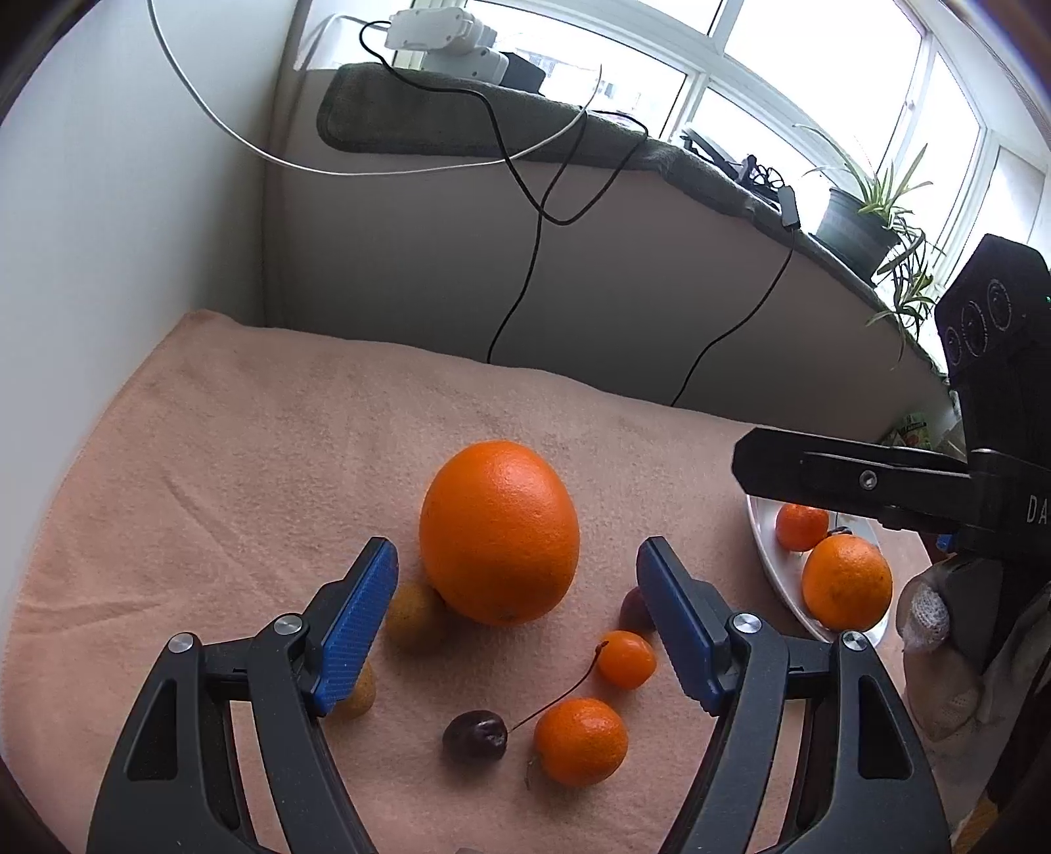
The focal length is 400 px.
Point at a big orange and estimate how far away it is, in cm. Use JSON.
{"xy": [498, 517], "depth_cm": 13.5}
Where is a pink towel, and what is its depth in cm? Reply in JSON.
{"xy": [242, 466], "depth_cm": 16.8}
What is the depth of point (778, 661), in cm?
5.7
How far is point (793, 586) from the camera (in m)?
0.212
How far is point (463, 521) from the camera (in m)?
0.135
